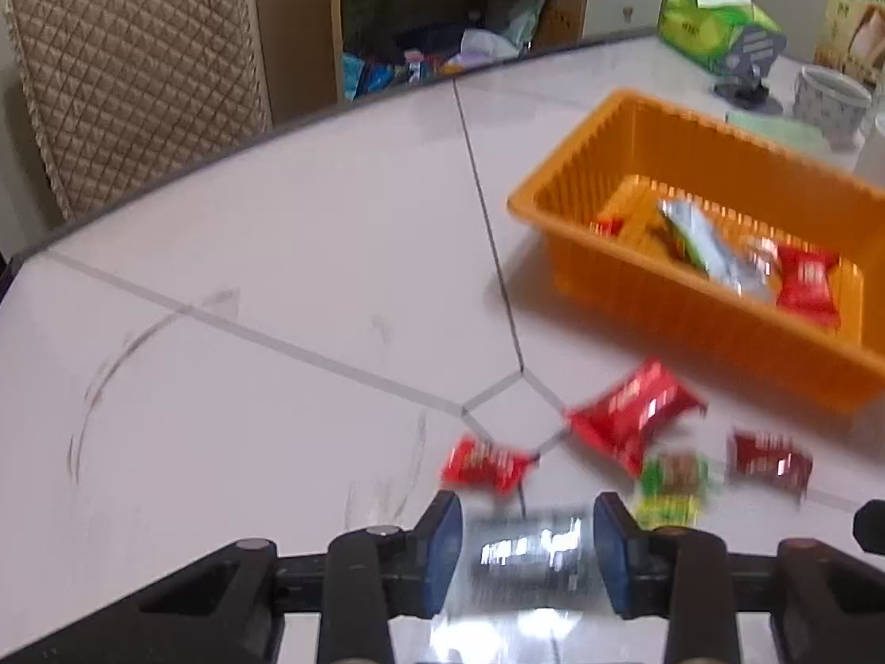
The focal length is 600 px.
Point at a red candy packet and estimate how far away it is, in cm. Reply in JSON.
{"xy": [619, 426], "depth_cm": 29.1}
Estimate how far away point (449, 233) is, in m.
0.413
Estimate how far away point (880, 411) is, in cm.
34.6
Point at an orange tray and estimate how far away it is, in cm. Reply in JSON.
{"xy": [636, 152], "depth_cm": 46.8}
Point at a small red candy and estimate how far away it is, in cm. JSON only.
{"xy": [487, 465], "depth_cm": 27.6}
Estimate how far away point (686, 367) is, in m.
0.355
